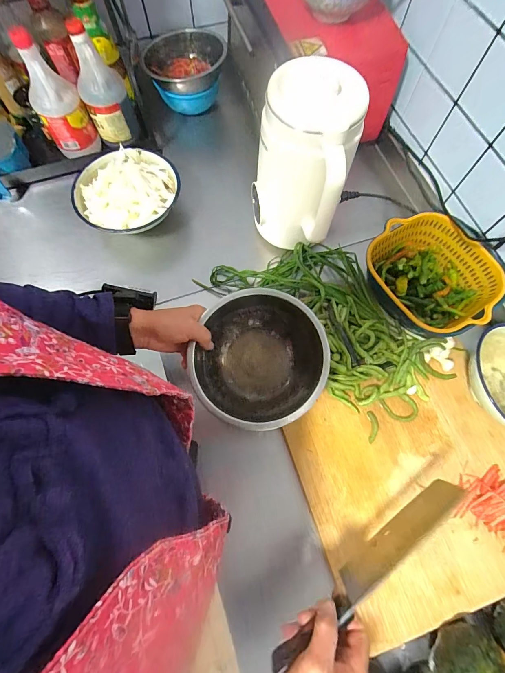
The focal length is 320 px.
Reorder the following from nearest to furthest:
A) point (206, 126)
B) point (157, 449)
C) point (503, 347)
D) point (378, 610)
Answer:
point (157, 449), point (378, 610), point (503, 347), point (206, 126)

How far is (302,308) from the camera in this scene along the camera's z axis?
44.6 centimetres

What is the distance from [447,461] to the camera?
508 millimetres

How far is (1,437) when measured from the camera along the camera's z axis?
169mm

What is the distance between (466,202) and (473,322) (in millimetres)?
276

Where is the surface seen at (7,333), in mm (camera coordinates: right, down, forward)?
(-156, -3, 210)

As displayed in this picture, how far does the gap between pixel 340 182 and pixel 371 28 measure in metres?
0.327

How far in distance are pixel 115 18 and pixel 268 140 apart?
50.5 cm

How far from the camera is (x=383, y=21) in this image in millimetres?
510

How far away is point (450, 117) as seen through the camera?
54.6cm

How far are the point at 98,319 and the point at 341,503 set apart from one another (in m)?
0.424

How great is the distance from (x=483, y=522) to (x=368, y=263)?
42.5cm

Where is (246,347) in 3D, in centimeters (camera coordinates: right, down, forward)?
(-0.8, 1.4, 49.5)

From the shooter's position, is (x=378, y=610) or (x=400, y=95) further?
(x=400, y=95)

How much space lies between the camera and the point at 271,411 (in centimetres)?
45.6

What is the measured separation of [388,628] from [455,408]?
1.047 ft

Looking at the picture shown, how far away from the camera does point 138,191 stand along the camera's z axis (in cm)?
59.8

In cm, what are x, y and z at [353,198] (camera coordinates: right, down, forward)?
(19.9, -27.3, 62.0)

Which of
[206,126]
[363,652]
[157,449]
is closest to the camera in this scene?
[157,449]

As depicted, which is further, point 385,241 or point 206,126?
point 206,126

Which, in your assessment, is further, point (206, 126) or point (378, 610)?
point (206, 126)

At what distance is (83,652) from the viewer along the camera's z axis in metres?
0.154

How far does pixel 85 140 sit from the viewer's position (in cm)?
66.0
